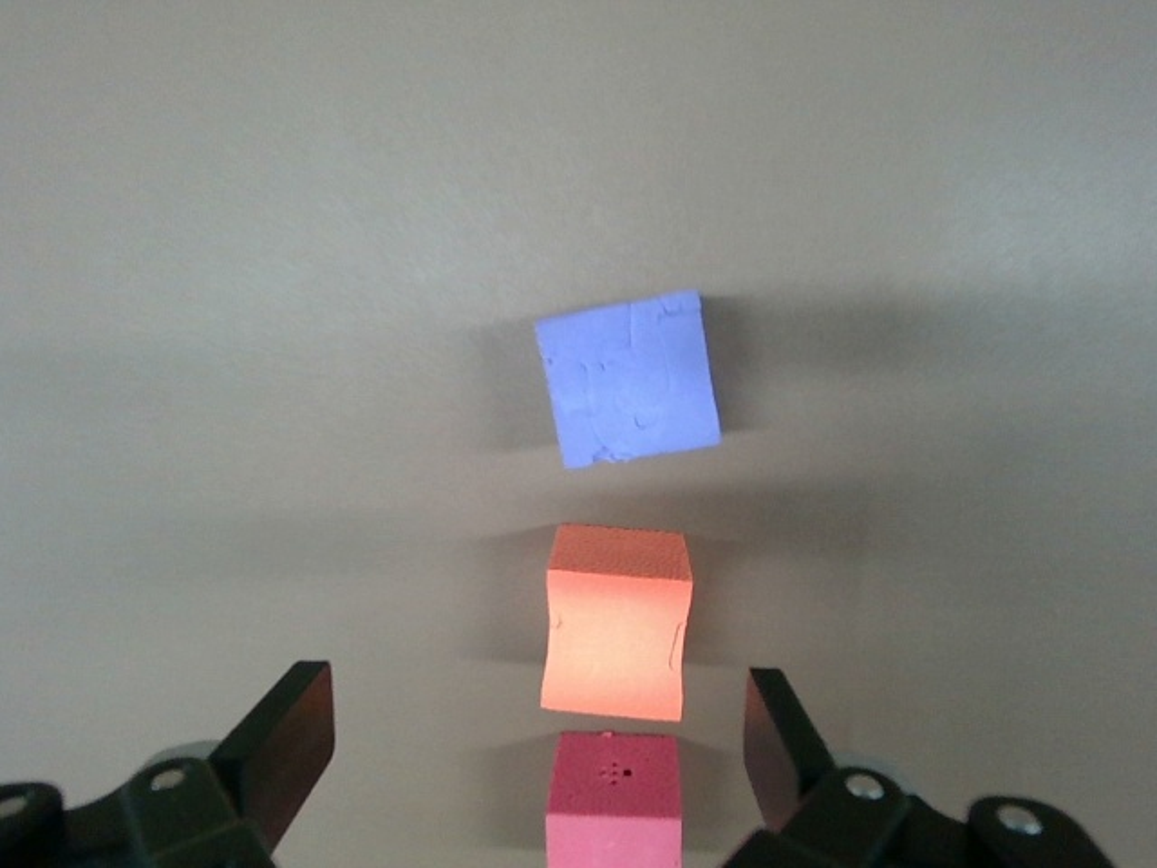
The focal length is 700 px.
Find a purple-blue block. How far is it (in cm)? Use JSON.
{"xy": [628, 380], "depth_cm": 26.3}
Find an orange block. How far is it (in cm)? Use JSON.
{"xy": [617, 622], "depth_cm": 28.6}
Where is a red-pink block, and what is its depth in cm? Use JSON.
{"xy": [617, 805], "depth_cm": 31.0}
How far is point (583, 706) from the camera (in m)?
0.29
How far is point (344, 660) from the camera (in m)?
0.36
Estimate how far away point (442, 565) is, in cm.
34.6
